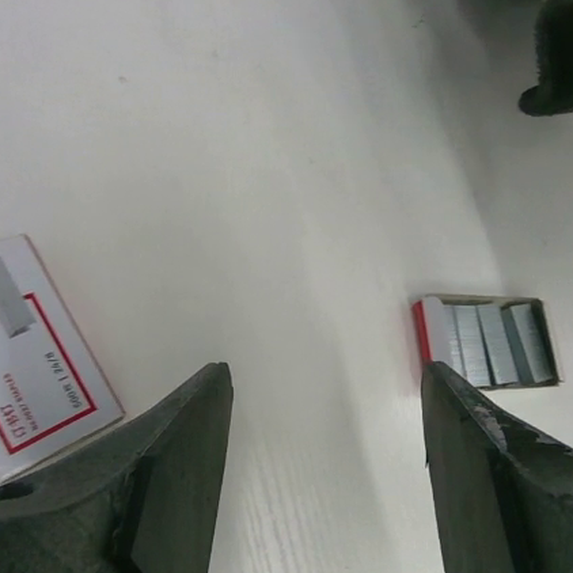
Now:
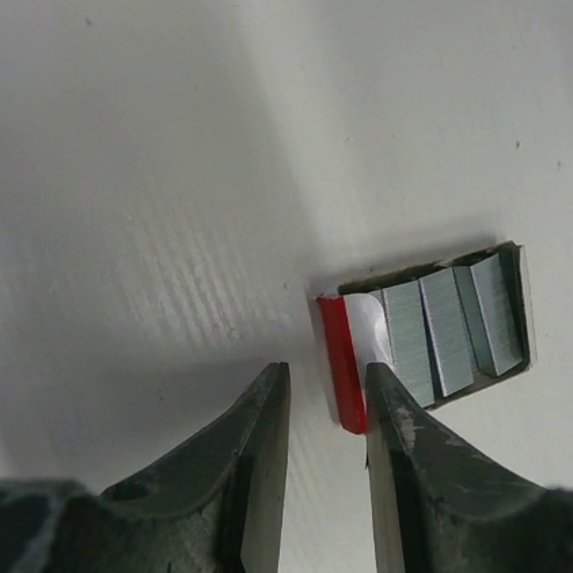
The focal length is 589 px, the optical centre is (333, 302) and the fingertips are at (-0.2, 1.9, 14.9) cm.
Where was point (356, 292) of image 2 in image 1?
[438, 299]
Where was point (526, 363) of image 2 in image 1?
[556, 380]
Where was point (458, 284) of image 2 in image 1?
[502, 315]
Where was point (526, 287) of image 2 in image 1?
[551, 330]
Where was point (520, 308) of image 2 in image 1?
[548, 343]
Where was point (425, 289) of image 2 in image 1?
[481, 313]
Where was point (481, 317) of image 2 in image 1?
[520, 340]
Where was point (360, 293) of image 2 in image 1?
[440, 302]
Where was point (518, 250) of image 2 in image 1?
[542, 305]
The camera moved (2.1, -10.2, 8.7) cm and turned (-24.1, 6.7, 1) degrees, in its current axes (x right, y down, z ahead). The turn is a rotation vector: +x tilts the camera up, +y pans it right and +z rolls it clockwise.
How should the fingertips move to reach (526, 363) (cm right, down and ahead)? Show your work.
Match in image 1: (556, 380)
Lens distortion: small
With the camera's turn undone = (556, 380) rotated by (24.1, -6.7, -1) degrees = (485, 125)
Disparity in y = 125 - 363 = -238 px
Pixels from centre = 125 - 302 = -177 px
Depth = (focal length * move down - pixels from centre * move ahead) / disparity = (589 * (-10.2) - (-177) * 8.7) / (-238) = (-6007.8 - (-1539.9)) / (-238) = -4467.9 / (-238) = 18.8 cm
Right of the camera = (x - centre x) * depth / focal length = (526 - 333) * 18.8 / 589 = 6.2 cm
Down from the camera = (y - centre y) * depth / focal length = (363 - 302) * 18.8 / 589 = 1.9 cm
From the fingertips = (right, down, depth) - fingertips = (6.2, 1.9, 18.8) - (-0.2, 1.9, 14.9) = (6.4, 0.0, 3.9) cm
Would the fingertips close on that exact spot? no
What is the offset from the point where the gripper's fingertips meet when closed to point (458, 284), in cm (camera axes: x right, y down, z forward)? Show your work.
Match in image 1: (502, 315)
Lens distortion: small
With the camera's turn undone = (502, 315) rotated by (24.1, -6.7, -1) degrees = (437, 54)
Disparity in y = 54 - 284 = -230 px
Pixels from centre = 54 - 302 = -248 px
Depth = (focal length * move down - pixels from centre * move ahead) / disparity = (589 * (-10.2) - (-248) * 8.7) / (-230) = (-6007.8 - (-2157.6)) / (-230) = -3850.2 / (-230) = 16.7 cm
Right of the camera = (x - centre x) * depth / focal length = (458 - 333) * 16.7 / 589 = 3.5 cm
Down from the camera = (y - centre y) * depth / focal length = (284 - 302) * 16.7 / 589 = -0.5 cm
From the fingertips = (right, down, depth) - fingertips = (3.5, -0.5, 16.7) - (-0.2, 1.9, 14.9) = (3.7, -2.4, 1.8) cm
Would the fingertips close on that exact spot? no
